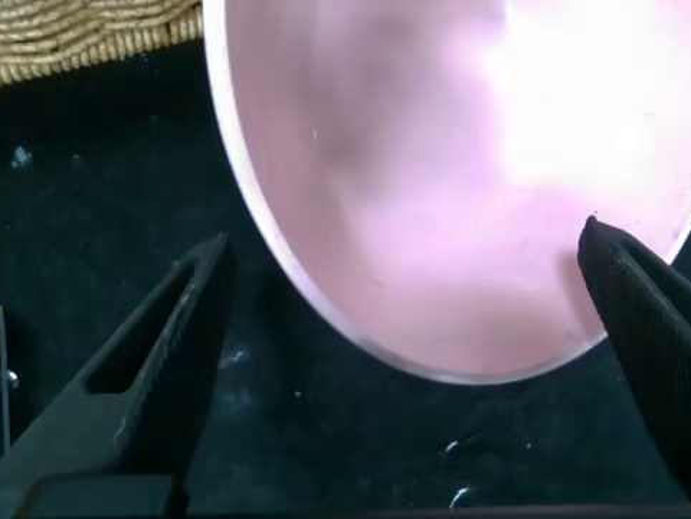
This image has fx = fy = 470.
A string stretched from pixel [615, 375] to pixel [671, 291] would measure 12.3cm.
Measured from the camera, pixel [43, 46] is 13.5cm away.
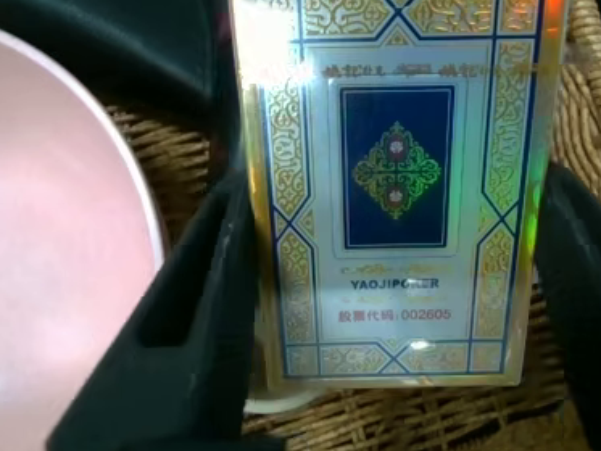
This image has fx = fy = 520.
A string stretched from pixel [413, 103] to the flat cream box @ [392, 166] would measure 1.3cm.
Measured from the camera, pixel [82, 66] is 18.6cm away.
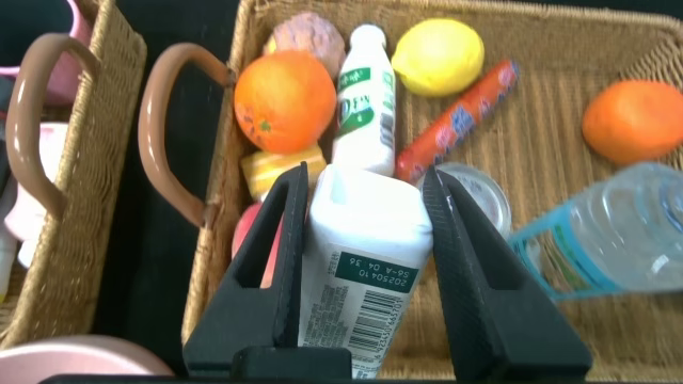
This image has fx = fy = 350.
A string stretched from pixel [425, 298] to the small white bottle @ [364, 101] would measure 16.6cm.
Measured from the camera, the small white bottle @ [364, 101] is 27.8cm away.
